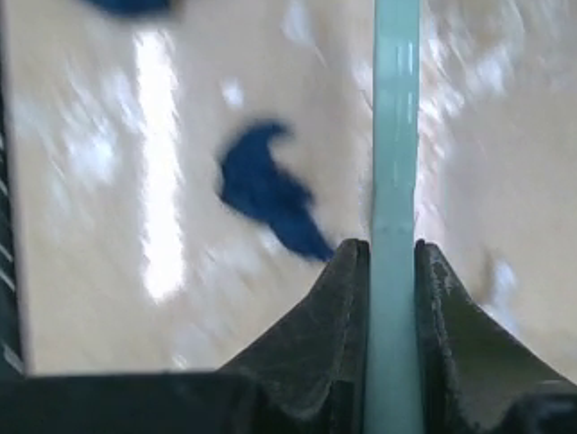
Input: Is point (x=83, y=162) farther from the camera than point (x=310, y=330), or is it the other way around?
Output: point (x=83, y=162)
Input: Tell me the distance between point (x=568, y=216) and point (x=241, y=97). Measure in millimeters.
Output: 182
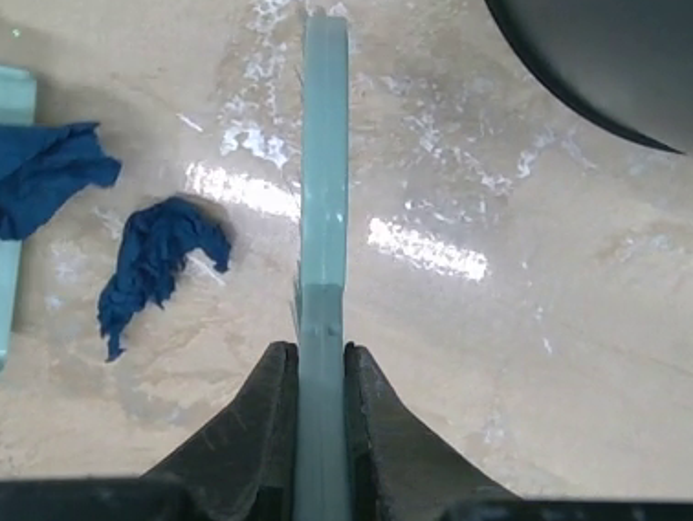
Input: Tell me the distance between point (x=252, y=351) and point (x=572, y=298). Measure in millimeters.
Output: 156
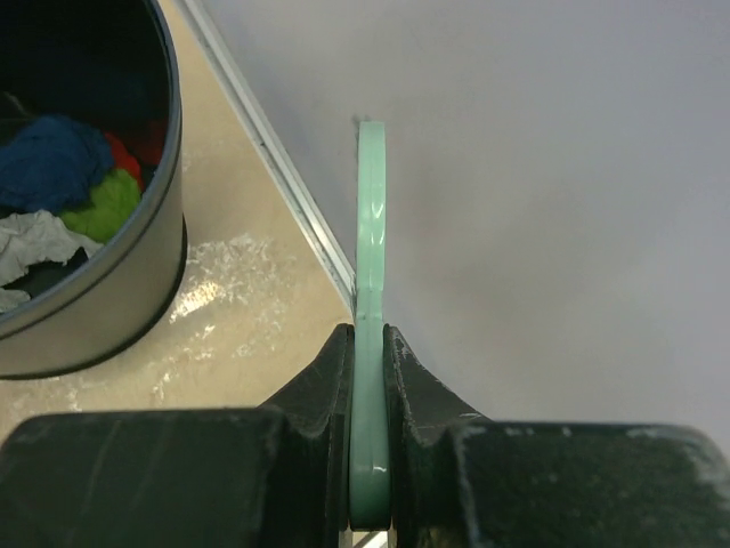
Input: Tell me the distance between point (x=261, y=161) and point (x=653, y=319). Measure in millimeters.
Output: 389
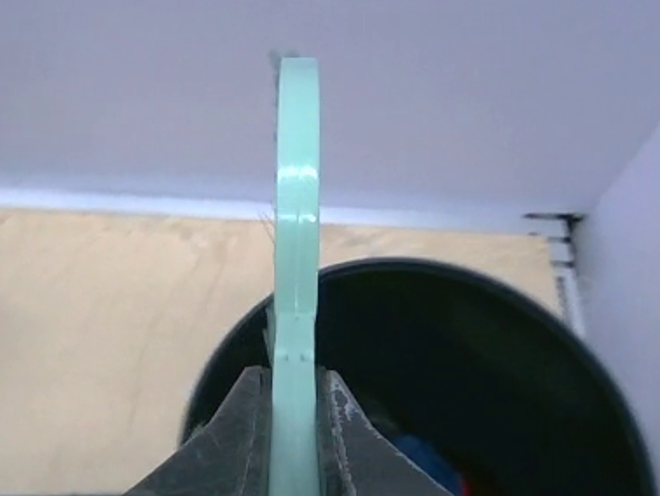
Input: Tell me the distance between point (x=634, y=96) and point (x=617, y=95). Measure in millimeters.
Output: 15
